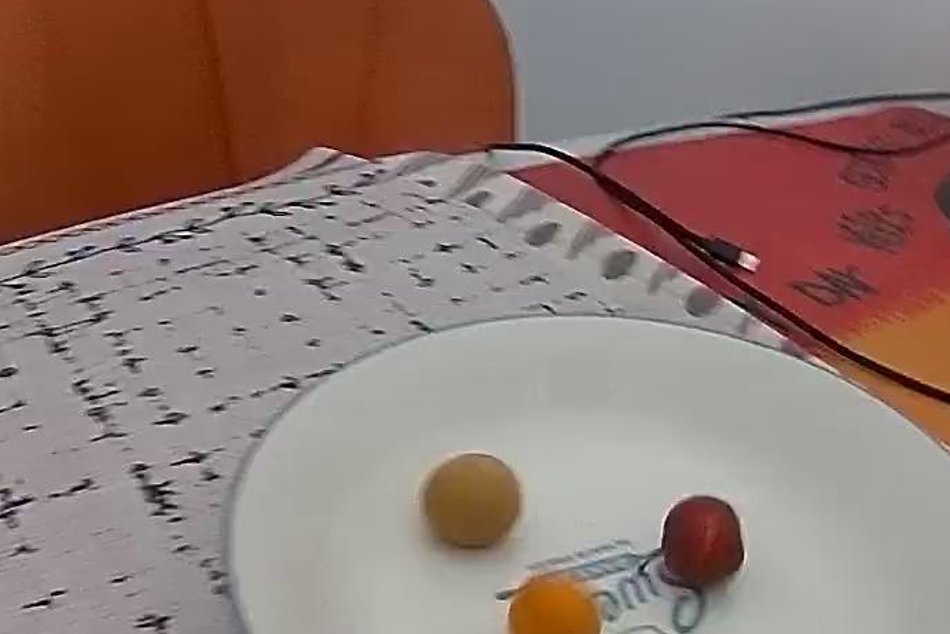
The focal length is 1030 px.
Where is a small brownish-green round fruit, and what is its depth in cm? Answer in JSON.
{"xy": [473, 499], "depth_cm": 27.7}
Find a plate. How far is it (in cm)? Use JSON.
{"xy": [879, 556], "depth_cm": 27.7}
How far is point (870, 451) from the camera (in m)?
0.295
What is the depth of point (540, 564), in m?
0.284
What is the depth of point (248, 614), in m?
0.215
